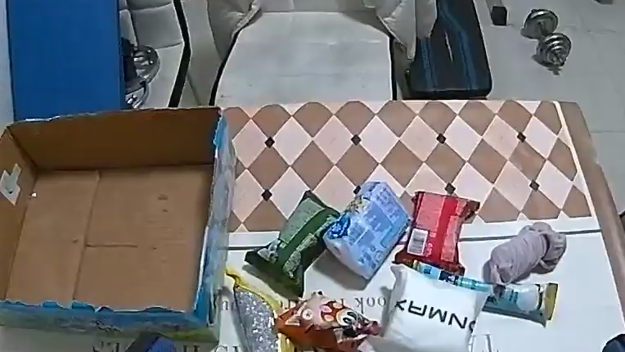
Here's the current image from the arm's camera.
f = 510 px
### Is the blue packet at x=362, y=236 less than 4 centimetres in width?
[1] Yes [2] No
2

### Tell me whether the cardboard box at x=99, y=221 is left or right of the blue packet in the image.
[1] left [2] right
1

### In the photo, is the cardboard box at x=99, y=221 further right or further left than the white pouch?
[1] left [2] right
1

### With the blue packet as the fixed target, is the white pouch moved down or up in the image?
[1] up [2] down
1

### With the cardboard box at x=99, y=221 as the reference, is the white pouch down or up on screen?
[1] down [2] up
1

